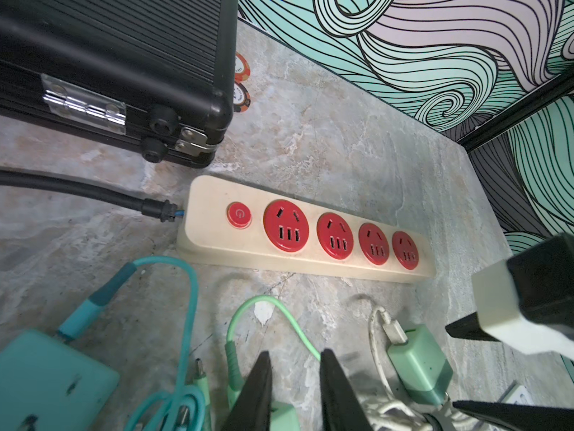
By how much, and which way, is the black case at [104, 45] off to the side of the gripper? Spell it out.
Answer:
Left by nine centimetres.
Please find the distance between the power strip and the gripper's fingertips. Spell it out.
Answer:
Nine centimetres.
